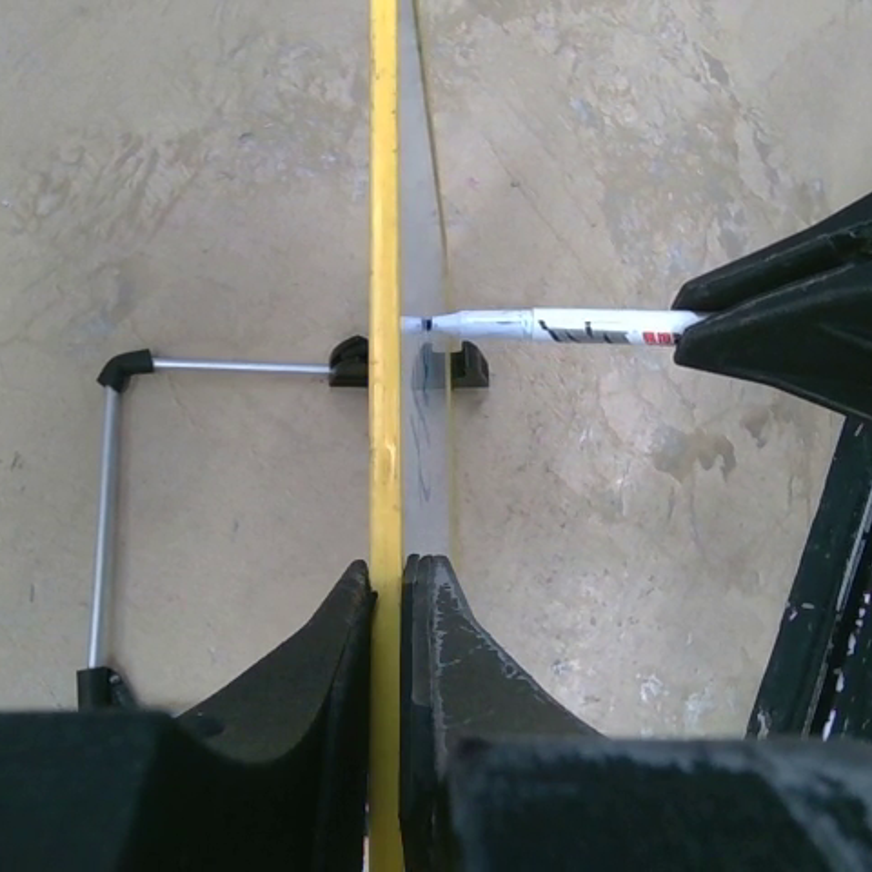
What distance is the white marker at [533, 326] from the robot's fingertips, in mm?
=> 99 mm
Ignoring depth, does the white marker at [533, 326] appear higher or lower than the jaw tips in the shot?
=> higher
